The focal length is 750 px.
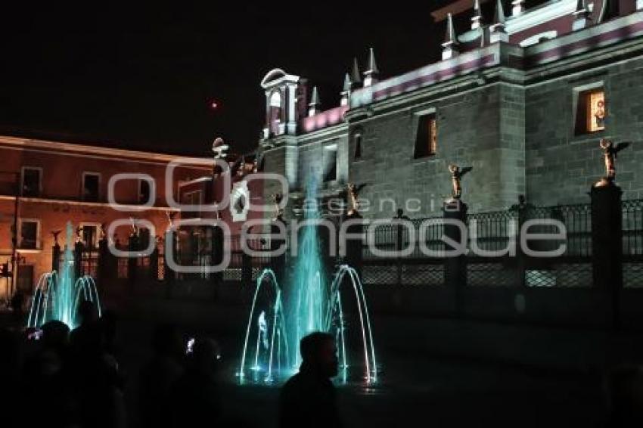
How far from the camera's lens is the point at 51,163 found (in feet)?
152

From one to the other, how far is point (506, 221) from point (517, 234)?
1240mm

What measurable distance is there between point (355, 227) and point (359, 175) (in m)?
9.38

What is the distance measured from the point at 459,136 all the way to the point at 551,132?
286 centimetres

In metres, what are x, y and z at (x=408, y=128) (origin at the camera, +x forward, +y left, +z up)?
(26.19, -3.01, 2.98)

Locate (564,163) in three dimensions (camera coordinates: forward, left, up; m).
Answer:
(22.08, -7.13, 1.47)

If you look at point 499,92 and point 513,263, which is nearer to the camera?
point 513,263

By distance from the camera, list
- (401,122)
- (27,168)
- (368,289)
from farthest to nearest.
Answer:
(27,168) > (401,122) > (368,289)

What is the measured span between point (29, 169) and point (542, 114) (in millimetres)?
33091

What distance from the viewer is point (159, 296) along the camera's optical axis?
26.7m

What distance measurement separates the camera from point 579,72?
2166 centimetres

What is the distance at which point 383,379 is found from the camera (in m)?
12.3

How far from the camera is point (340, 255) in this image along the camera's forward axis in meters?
19.7

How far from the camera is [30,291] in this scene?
42938mm

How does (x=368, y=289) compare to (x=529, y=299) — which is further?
(x=368, y=289)

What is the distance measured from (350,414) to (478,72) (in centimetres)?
1585

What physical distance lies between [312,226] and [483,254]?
20.1 feet

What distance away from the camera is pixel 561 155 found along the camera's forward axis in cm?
2217

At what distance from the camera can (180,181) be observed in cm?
5069

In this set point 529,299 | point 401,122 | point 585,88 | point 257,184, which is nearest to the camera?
point 529,299

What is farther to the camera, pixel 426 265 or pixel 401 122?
pixel 401 122

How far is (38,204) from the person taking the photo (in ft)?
149

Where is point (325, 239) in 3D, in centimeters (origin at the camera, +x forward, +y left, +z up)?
(2019, -11, -68)
